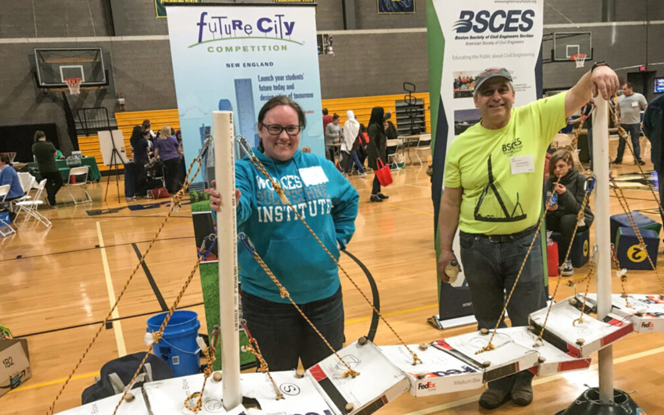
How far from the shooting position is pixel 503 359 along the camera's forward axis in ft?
5.46

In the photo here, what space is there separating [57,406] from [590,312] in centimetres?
296

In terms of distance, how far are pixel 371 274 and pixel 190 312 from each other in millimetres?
2065

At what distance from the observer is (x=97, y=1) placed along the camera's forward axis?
15.2 meters

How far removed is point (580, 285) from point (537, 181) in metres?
2.63

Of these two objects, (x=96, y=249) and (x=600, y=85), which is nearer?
(x=600, y=85)

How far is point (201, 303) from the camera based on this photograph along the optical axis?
4617mm

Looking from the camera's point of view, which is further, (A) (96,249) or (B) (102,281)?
(A) (96,249)

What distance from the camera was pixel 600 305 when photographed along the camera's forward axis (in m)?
1.95

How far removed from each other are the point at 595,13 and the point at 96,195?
19176 mm

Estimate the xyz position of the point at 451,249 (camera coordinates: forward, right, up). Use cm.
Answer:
(246, 58, -20)

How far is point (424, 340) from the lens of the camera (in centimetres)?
349

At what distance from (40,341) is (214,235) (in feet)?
10.9

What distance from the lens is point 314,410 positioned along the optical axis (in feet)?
4.45

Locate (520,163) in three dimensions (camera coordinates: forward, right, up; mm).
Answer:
(2134, 795, 187)

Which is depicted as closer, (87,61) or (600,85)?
(600,85)

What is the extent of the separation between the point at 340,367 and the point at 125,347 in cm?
273

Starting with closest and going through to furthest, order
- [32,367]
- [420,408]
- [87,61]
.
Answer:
[420,408]
[32,367]
[87,61]

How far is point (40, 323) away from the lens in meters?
4.34

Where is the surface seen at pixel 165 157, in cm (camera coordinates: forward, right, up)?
(1067, -351, 105)

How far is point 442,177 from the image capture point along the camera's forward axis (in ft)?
11.6

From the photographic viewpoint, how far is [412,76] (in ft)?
61.6

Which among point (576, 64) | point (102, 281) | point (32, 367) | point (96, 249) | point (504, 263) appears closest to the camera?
point (504, 263)
